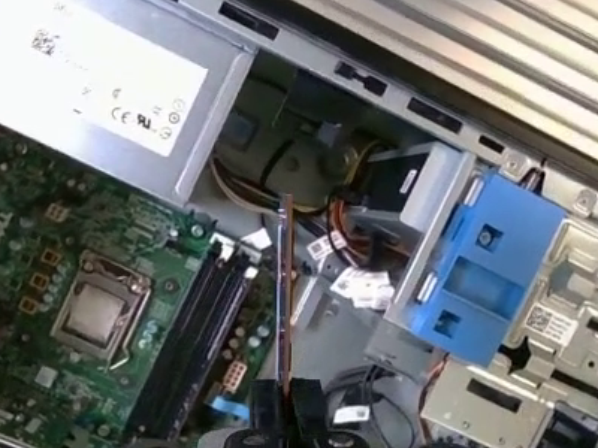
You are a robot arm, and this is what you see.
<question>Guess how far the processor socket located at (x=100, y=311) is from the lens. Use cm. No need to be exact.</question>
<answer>39 cm</answer>
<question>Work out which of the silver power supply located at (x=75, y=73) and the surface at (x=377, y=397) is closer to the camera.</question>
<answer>the silver power supply located at (x=75, y=73)</answer>
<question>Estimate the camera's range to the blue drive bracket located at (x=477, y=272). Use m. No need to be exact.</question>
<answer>0.28 m</answer>
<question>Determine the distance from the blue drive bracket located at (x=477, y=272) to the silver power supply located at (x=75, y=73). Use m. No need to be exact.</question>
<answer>0.20 m</answer>
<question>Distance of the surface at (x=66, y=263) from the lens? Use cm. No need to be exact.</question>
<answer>39 cm</answer>
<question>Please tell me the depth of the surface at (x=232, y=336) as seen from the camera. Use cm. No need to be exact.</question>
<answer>41 cm</answer>
